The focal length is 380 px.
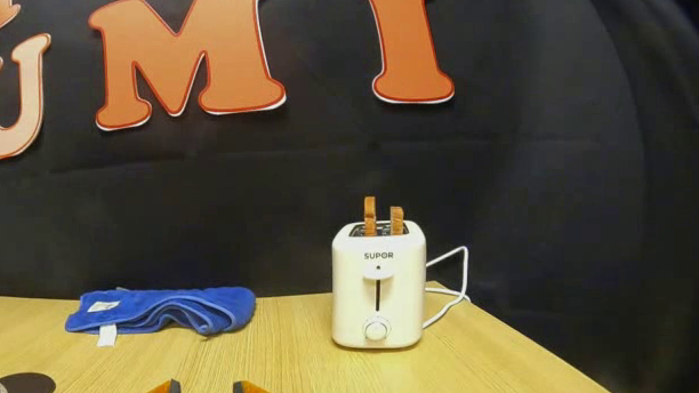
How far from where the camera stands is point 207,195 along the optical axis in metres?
0.58

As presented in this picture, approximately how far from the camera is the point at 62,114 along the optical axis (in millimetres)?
533

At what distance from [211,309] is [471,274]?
0.45 meters

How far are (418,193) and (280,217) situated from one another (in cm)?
24.0

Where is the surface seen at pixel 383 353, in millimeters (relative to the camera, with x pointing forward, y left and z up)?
(409, -56, -209)

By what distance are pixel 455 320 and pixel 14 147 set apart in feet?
2.95

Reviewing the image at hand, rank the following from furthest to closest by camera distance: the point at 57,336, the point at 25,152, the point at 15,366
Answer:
1. the point at 25,152
2. the point at 57,336
3. the point at 15,366

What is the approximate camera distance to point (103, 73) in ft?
1.79

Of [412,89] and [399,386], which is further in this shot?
[412,89]

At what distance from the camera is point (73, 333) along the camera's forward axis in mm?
419

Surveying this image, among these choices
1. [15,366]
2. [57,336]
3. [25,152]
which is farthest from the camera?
[25,152]

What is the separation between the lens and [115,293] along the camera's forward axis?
1.859 feet

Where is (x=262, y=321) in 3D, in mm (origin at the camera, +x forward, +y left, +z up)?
(528, 127, -222)

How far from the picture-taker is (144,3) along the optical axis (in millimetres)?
546

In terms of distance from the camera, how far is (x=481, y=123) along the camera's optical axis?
0.60 meters

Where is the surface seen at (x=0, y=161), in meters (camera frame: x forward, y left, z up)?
(0.503, 0.717, 0.109)

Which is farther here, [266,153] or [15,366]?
[266,153]

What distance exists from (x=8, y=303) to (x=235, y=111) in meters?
0.69

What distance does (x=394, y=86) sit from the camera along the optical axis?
0.58 m

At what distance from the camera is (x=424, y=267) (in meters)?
0.41

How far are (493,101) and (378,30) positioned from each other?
23.6cm

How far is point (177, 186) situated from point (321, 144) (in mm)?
262

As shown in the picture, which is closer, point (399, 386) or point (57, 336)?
point (399, 386)
